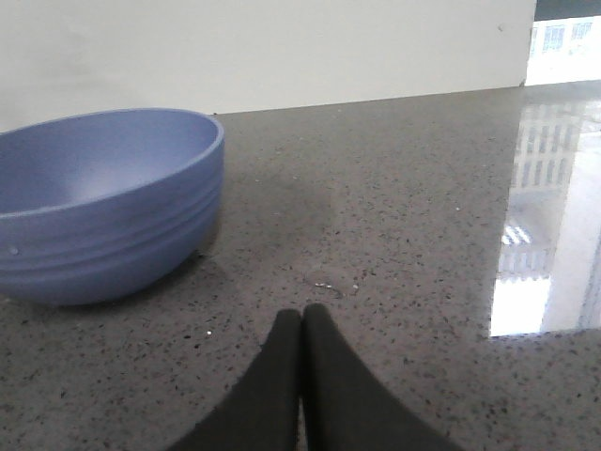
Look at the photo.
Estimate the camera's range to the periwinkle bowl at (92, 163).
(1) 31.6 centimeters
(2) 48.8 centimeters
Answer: 1
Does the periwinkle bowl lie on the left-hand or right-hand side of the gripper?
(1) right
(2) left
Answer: 2
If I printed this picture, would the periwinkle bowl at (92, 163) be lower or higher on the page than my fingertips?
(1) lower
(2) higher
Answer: 2
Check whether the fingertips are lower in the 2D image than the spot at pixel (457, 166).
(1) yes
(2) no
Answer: 1
